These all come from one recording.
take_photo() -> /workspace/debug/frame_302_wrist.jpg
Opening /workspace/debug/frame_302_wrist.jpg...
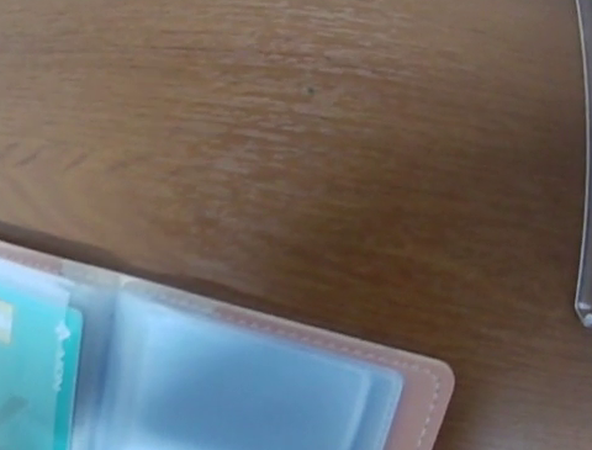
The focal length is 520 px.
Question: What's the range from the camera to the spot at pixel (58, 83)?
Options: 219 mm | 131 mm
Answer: 131 mm

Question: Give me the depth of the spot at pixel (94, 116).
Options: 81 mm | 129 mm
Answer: 129 mm

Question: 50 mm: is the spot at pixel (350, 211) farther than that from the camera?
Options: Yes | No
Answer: Yes

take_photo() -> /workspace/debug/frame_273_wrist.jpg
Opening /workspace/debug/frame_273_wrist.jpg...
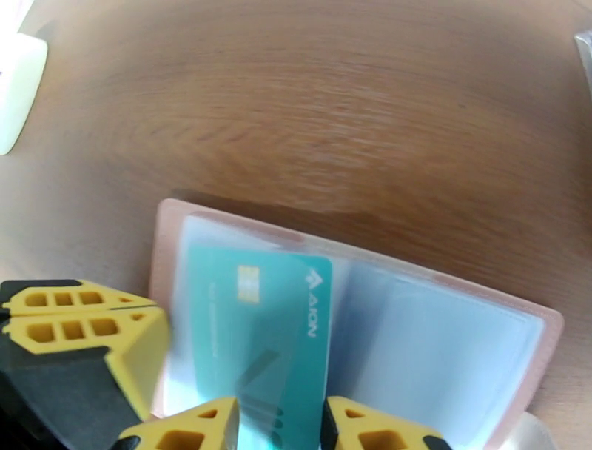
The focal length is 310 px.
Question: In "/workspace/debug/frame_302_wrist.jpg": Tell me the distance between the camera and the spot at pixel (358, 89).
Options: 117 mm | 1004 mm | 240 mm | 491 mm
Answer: 117 mm

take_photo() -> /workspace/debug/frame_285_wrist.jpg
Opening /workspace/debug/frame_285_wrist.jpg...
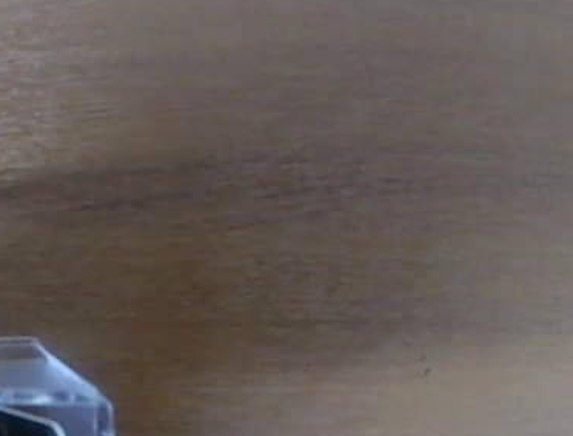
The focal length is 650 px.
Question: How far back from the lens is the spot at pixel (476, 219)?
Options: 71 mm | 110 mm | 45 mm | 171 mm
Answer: 171 mm

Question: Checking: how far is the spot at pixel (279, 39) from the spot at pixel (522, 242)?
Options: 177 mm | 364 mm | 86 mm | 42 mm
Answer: 86 mm

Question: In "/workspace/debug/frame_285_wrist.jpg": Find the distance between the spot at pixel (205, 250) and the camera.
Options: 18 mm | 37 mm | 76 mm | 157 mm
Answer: 157 mm

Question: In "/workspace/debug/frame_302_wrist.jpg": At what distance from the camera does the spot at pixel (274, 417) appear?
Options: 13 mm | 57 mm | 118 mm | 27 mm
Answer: 118 mm

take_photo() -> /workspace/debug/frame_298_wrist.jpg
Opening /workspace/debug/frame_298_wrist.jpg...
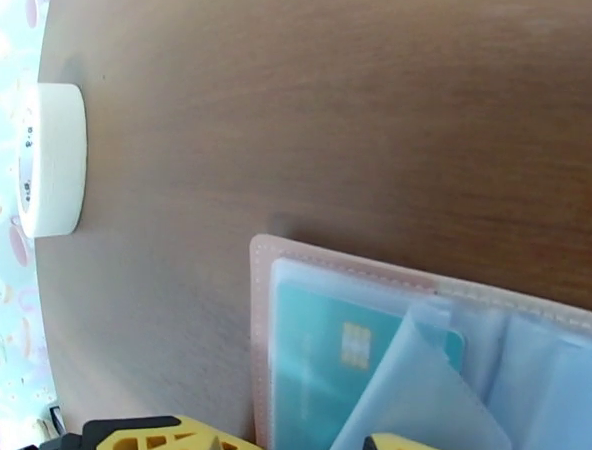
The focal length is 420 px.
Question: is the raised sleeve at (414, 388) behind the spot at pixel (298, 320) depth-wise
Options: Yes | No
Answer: No

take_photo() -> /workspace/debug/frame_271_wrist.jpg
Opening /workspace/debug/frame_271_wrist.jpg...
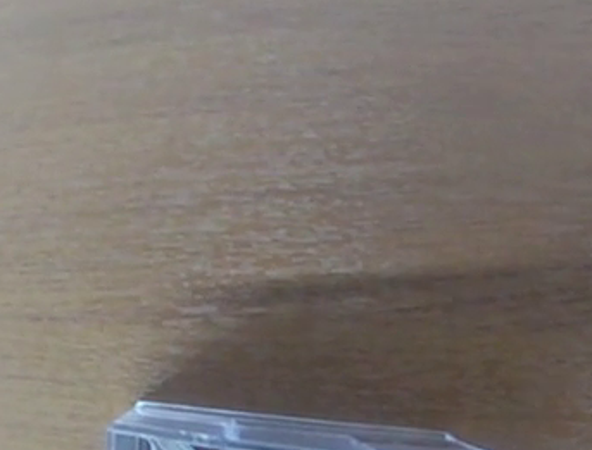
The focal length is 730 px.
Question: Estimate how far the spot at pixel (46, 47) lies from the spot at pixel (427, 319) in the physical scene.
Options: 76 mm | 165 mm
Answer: 165 mm

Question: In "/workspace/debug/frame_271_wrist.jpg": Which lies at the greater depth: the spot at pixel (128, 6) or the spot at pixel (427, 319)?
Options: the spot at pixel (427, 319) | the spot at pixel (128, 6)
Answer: the spot at pixel (128, 6)

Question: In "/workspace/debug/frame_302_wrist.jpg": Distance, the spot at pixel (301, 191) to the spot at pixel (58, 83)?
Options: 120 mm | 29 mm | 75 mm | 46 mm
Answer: 75 mm

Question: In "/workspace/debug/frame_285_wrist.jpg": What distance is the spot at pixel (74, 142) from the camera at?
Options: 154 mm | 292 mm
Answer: 154 mm

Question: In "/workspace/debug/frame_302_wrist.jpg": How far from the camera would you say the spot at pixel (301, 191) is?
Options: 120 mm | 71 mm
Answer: 120 mm

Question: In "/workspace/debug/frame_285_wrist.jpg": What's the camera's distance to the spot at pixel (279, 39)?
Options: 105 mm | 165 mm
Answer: 165 mm

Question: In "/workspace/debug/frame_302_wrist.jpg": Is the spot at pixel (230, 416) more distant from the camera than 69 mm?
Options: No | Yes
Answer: Yes

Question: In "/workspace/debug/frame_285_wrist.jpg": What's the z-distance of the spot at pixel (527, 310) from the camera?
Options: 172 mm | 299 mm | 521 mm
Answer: 172 mm

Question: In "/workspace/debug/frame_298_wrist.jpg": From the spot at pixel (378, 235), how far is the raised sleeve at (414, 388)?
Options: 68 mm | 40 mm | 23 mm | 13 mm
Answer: 40 mm

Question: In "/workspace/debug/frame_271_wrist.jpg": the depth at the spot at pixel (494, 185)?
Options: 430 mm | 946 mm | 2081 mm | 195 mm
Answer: 195 mm

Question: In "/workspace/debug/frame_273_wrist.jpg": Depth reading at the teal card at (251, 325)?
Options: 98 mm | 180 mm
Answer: 98 mm

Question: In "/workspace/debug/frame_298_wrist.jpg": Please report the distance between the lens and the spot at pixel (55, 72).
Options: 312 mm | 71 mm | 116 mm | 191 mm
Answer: 312 mm

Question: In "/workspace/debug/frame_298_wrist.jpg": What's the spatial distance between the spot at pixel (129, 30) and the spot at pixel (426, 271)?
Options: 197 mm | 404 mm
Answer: 197 mm

